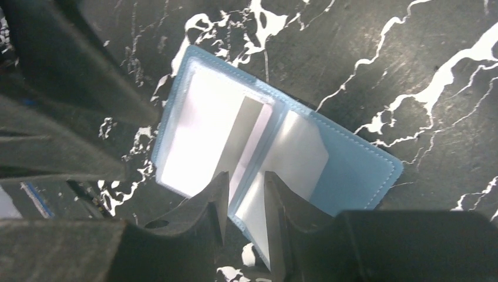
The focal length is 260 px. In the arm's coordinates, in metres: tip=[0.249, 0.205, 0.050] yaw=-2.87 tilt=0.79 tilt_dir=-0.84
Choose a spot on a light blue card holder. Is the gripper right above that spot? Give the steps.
Light blue card holder: pixel (237, 128)
Where the gripper would land: (252, 163)
Gap right in the image: about -0.008 m
Gap up in the image: about 0.024 m
Image right, in the arm's axes = (cos(yaw), sin(yaw)) = (cos(-2.87), sin(-2.87)) = (-0.963, -0.268)
Image up, in the arm's axes = (-sin(yaw), cos(yaw)) = (0.268, -0.963)
Move = gap right * image right + gap up * image up = -0.008 * (-0.963, -0.268) + 0.024 * (0.268, -0.963) = (0.014, -0.021) m
Target = tip + move = (0.249, 0.205) + (0.014, -0.021) = (0.263, 0.184) m
Length of the move = sqrt(0.014^2 + (-0.021)^2) = 0.025 m
Lined up (within 0.02 m)? 0.025 >= 0.02, so no
